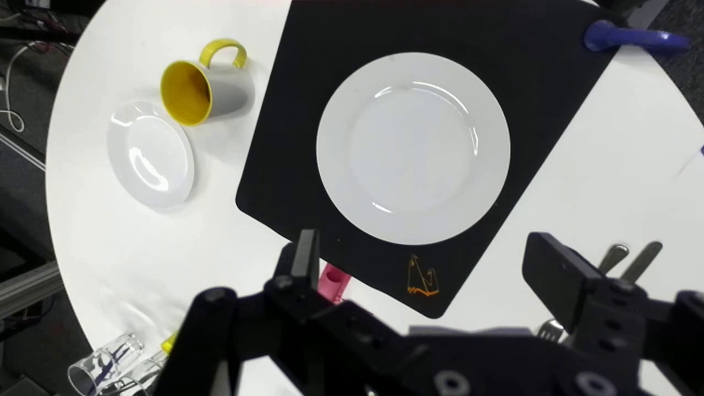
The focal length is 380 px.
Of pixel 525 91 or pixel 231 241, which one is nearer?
pixel 525 91

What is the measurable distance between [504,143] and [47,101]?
2.156m

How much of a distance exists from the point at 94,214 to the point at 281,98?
0.505 m

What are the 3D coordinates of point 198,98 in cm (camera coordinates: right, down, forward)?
(-21.0, -14.1, 53.5)

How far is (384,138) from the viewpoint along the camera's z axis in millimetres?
489

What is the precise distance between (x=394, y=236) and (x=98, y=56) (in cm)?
57.9

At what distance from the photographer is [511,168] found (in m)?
0.456

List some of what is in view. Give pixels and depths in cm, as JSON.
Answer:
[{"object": "dinner plate", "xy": [412, 148], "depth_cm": 48.1}]

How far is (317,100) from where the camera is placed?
518 millimetres

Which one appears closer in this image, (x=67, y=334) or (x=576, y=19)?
(x=576, y=19)

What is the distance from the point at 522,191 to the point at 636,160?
11.7 cm

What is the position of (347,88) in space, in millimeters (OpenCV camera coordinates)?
(1, -137, 475)

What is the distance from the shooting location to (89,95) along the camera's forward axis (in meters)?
0.670

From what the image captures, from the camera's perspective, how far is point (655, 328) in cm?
10.8

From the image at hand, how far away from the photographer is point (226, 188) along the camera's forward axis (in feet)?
2.040

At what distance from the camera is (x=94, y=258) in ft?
2.641

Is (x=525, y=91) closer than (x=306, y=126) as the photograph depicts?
Yes

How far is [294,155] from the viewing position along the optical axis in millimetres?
556
